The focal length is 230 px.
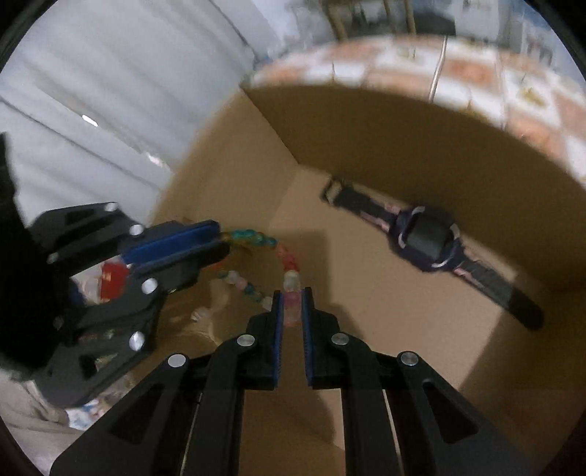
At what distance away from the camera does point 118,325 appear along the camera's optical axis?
7.6 centimetres

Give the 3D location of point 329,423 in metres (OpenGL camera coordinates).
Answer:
(0.035, -0.164, -0.153)

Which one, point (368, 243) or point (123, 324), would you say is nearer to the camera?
point (123, 324)

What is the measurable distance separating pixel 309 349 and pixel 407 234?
123mm

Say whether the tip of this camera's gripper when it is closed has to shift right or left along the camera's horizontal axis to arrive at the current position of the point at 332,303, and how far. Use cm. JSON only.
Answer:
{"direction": "right", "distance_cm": 3.4}

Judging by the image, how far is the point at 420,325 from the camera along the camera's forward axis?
5.76 inches

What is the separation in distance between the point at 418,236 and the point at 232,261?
0.168 metres

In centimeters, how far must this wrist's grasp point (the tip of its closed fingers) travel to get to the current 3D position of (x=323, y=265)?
7.3

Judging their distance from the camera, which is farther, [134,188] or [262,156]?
[134,188]

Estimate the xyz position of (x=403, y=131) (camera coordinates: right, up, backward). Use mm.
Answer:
(62, 61, -101)

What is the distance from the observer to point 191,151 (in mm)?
135

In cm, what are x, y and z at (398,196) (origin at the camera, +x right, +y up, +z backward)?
(9.1, 3.9, -17.2)

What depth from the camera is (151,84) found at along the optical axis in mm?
764

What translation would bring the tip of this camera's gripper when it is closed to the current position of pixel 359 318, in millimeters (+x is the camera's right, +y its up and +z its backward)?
(55, -26, -41)

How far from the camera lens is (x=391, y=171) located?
0.147 m

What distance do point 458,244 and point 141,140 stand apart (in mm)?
1283

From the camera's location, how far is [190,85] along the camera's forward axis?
0.941m

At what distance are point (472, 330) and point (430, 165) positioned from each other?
13.0cm

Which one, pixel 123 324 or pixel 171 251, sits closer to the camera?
pixel 123 324

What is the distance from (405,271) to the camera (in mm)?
163

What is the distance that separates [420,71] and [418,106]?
23.3 cm

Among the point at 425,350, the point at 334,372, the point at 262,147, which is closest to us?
the point at 334,372

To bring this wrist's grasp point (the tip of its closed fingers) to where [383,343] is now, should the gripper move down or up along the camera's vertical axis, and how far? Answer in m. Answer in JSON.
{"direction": "down", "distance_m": 0.044}

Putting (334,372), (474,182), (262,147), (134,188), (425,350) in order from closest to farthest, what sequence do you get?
(334,372)
(474,182)
(425,350)
(262,147)
(134,188)

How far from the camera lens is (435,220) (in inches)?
5.81

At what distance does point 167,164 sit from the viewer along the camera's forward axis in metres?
1.080

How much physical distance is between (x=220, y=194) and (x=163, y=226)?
5.9 centimetres
